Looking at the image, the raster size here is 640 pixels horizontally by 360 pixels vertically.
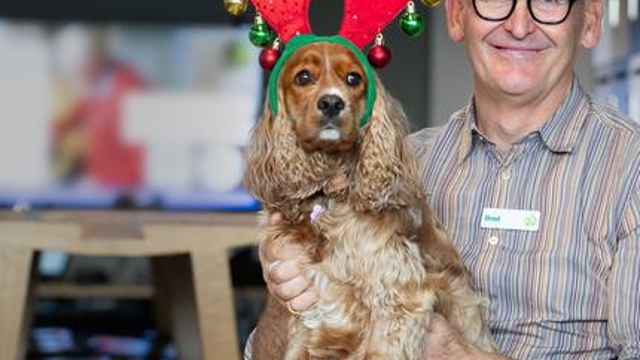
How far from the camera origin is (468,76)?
8.54 meters

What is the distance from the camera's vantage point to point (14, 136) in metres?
8.19

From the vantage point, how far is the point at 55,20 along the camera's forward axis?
27.2ft

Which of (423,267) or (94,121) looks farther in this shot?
(94,121)

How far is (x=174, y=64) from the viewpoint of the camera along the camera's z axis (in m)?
8.33

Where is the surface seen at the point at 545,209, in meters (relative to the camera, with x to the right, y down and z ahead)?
(0.32, 0.04, 1.94)

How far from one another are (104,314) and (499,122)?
5248 mm

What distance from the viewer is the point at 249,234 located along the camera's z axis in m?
3.95

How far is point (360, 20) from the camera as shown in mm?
1799

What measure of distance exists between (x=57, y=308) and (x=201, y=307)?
11.9 feet

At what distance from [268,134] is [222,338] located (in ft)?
7.39

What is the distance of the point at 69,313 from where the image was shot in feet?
23.4

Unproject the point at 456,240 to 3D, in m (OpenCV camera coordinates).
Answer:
(0.20, 0.09, 2.02)

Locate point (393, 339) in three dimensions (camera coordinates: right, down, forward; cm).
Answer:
(9, 20, 167)

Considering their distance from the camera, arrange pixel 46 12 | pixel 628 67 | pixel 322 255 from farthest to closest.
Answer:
pixel 46 12 > pixel 628 67 > pixel 322 255

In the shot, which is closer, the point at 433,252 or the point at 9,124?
the point at 433,252

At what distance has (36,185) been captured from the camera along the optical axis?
8203mm

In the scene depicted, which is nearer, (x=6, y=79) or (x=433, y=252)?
(x=433, y=252)

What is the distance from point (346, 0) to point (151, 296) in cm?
548

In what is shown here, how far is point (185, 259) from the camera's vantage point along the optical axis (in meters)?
4.86

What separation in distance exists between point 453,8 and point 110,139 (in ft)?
20.9

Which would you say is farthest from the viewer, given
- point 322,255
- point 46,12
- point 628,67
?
point 46,12

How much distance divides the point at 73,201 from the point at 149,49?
3.45ft
